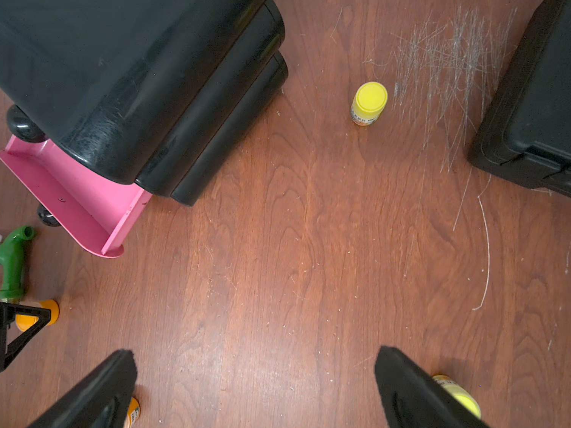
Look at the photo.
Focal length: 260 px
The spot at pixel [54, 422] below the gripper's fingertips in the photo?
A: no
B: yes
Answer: B
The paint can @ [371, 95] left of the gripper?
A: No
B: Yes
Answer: A
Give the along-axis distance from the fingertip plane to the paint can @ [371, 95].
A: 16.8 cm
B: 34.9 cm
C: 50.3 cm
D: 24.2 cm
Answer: D
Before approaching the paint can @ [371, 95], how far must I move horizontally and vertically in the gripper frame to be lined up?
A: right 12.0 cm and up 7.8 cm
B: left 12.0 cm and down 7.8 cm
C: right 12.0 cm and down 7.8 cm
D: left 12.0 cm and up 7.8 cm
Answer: A
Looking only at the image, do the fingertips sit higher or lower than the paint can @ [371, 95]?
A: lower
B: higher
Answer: A
